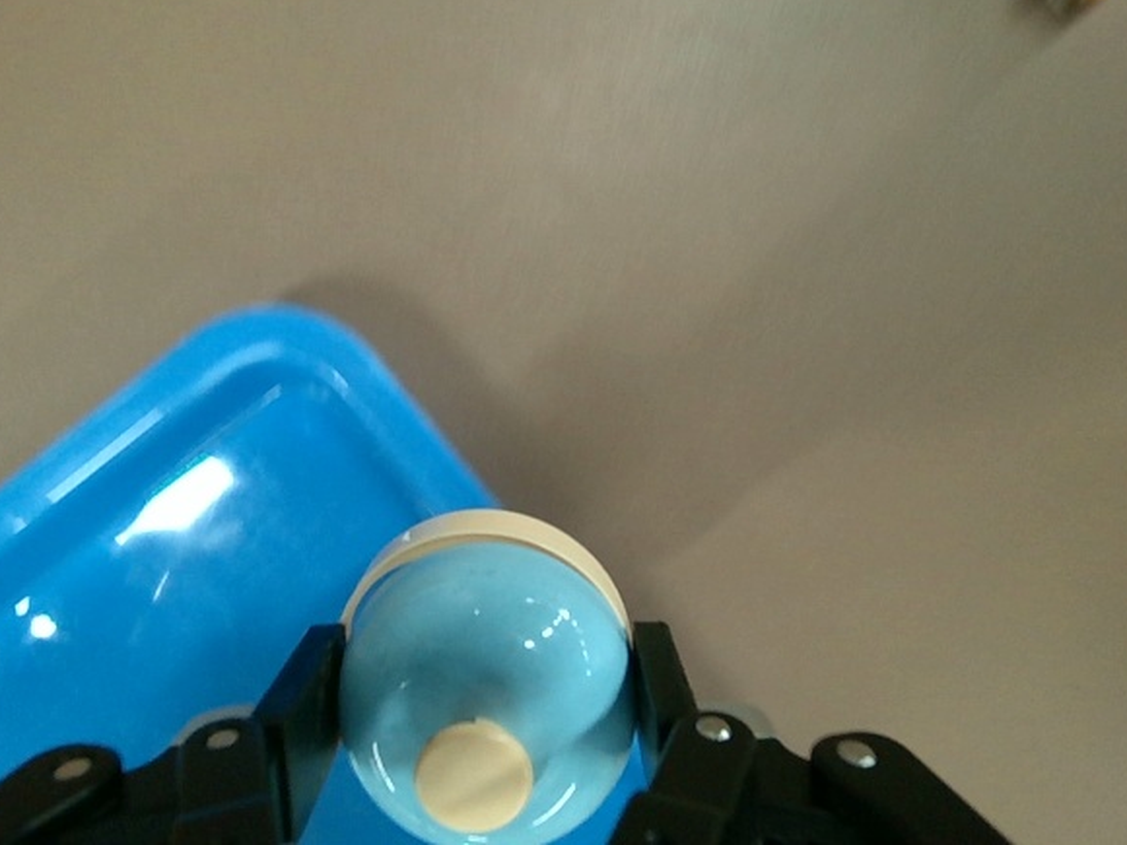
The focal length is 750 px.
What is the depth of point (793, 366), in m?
0.244
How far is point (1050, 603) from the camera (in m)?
0.257
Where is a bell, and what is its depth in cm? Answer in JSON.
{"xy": [482, 696], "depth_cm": 12.7}
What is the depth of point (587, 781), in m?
0.133
